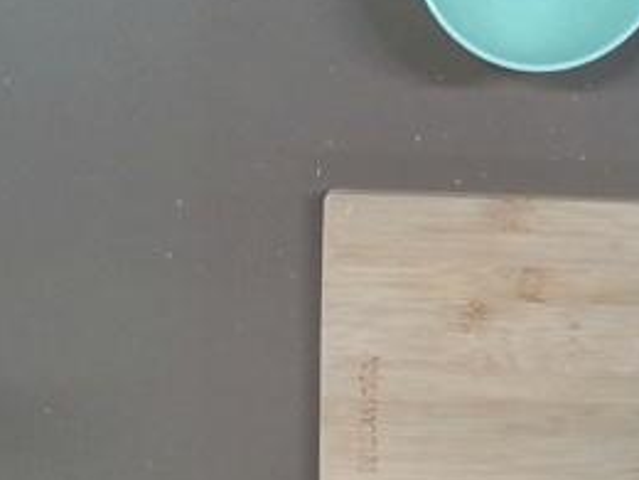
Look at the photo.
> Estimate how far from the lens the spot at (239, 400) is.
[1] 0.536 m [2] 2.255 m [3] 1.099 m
[1] 0.536 m
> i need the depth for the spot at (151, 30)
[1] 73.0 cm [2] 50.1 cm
[2] 50.1 cm
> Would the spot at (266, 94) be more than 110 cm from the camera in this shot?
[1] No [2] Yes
[1] No
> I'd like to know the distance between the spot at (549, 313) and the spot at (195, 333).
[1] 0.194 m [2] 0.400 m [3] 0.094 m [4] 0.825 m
[1] 0.194 m
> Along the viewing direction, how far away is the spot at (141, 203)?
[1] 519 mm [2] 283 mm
[1] 519 mm
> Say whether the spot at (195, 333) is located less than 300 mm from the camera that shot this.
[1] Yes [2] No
[2] No
